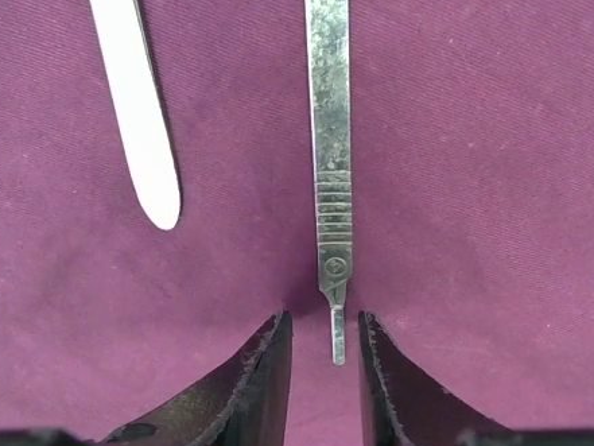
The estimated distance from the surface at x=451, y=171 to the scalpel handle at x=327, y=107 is 3.5 cm.
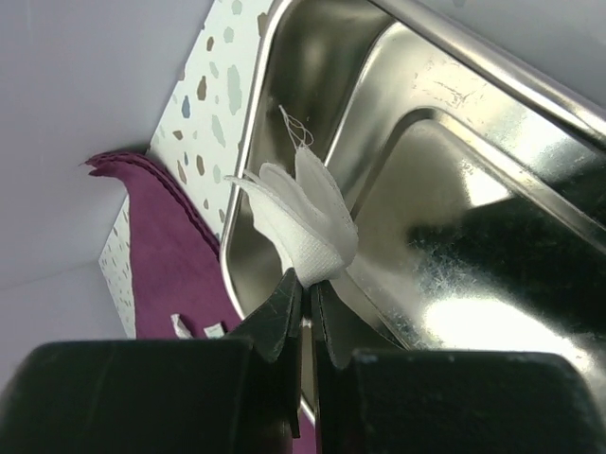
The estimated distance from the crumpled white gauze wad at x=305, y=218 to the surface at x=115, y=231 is 54.1 cm.
